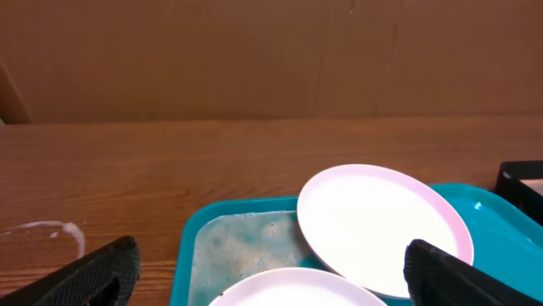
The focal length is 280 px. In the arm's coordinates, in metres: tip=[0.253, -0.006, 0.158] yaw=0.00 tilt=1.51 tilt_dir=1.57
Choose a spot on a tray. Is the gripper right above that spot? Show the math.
Tray: pixel (506, 233)
Going straight down, the gripper lands: below the picture
Gap right in the picture ≈ 0.287 m
Gap up in the picture ≈ 0.172 m
Picture right, in the arm's axes = (cos(yaw), sin(yaw)) = (cos(0.00), sin(0.00)) = (1.000, 0.000)
Picture up, in the arm's axes = (-sin(yaw), cos(yaw)) = (0.000, 1.000)
Move = gap right × picture right + gap up × picture up = 0.287 × (1.000, 0.000) + 0.172 × (0.000, 1.000) = (0.287, 0.172) m
New position = tip + move = (0.253, -0.006) + (0.287, 0.172) = (0.540, 0.166) m
Length of the move = √(0.287² + 0.172²) = 0.335 m
Lined up (within 0.02 m)? 0.335 ≥ 0.02, so no
